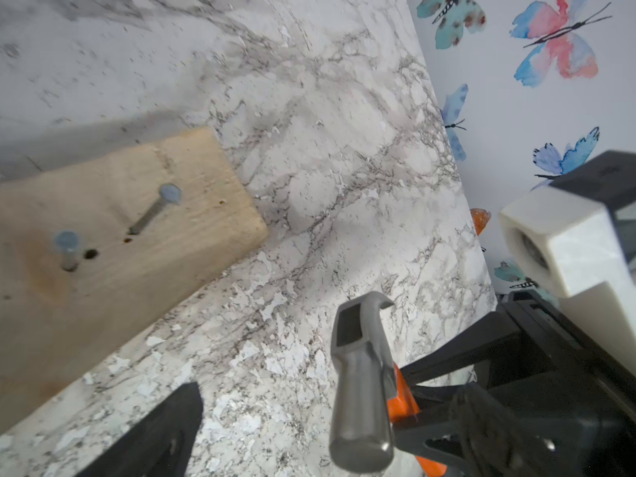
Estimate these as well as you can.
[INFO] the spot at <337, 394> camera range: 10 centimetres
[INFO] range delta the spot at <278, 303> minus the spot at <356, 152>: -10 centimetres
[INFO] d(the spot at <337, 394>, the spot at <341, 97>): 32 centimetres
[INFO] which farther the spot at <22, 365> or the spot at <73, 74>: the spot at <73, 74>
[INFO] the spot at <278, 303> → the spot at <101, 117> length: 17 centimetres
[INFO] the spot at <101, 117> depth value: 17 centimetres
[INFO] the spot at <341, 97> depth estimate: 33 centimetres
